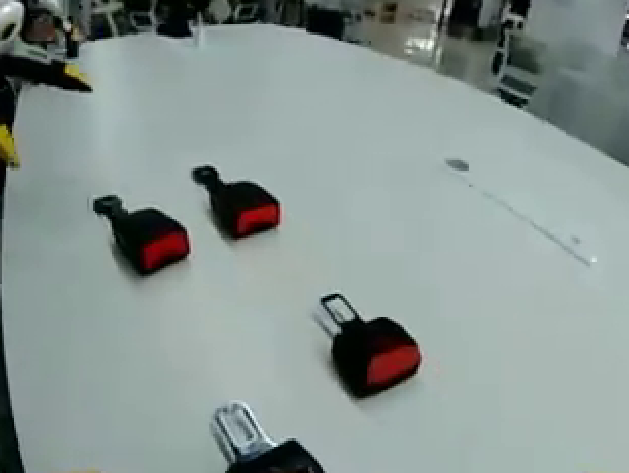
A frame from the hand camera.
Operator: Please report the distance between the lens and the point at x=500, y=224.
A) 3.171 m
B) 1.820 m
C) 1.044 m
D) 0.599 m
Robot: D)
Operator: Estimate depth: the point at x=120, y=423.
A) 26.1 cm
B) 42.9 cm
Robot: A)
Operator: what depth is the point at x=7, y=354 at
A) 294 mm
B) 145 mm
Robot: A)
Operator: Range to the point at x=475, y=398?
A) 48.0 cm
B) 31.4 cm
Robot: B)
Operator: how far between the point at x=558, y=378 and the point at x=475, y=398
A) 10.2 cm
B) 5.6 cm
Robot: A)
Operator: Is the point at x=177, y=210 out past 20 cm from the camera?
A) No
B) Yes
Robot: B)
